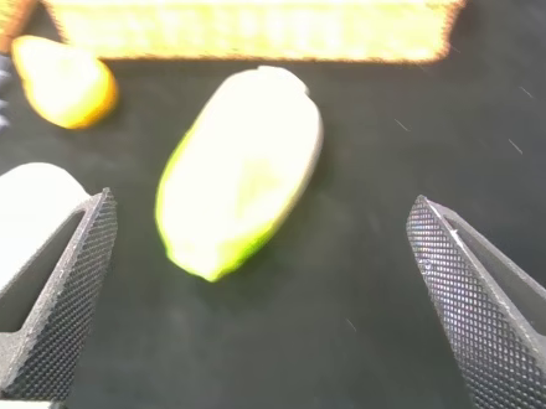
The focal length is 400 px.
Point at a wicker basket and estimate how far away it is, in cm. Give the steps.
Location: (324, 30)
Edges: (60, 30), (449, 30)
Apparent size = 449 − 60 = 389 px
Real size ≈ 38.3 cm
Distance = focal length × real size ÷ apparent size = 400 × 38.3 ÷ 389 = 39.4 cm
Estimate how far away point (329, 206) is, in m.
0.317
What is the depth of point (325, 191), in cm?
32.4
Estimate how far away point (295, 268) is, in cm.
29.6
